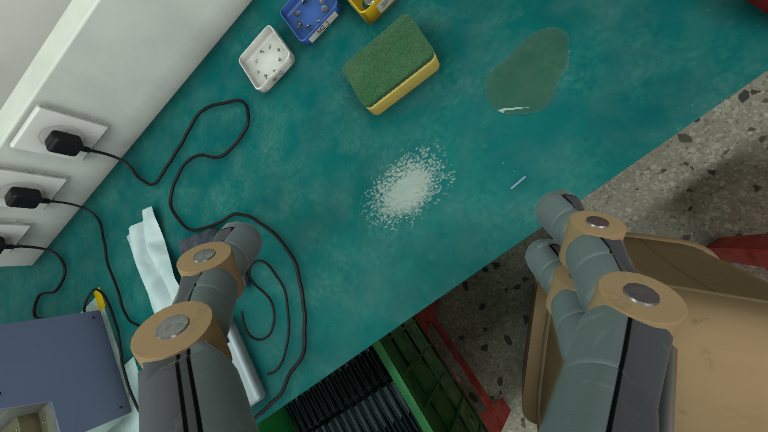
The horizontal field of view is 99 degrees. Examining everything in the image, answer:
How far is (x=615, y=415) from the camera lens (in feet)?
0.152

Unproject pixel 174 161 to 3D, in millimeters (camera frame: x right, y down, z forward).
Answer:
(-342, -89, 537)

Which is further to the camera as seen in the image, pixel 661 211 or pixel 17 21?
pixel 661 211

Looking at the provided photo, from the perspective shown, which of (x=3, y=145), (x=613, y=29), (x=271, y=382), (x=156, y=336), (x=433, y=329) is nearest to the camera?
(x=156, y=336)

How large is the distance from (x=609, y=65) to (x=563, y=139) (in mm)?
78

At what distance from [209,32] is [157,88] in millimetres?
125

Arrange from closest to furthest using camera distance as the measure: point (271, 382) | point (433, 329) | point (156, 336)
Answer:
point (156, 336)
point (271, 382)
point (433, 329)

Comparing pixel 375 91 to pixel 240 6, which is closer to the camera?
pixel 375 91

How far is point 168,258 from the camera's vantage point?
19.90 inches

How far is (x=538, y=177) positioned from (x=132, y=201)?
63.8cm

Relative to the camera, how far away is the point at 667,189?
34.89 inches

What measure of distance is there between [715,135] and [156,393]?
1232 millimetres

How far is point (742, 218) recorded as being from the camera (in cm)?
82.3

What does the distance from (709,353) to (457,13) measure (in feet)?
1.237

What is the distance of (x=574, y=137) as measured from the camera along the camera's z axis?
0.315 metres

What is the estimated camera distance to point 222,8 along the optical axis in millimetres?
483

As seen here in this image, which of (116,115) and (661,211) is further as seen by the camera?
(661,211)

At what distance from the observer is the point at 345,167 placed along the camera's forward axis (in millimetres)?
410

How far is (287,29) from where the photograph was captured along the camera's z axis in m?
0.468

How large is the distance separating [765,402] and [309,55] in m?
0.497

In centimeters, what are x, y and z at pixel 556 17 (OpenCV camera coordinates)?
(17.4, -20.0, 33.1)

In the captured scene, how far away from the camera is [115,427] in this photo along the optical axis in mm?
532

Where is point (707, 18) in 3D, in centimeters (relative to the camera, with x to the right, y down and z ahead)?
(27.9, -17.0, 28.3)
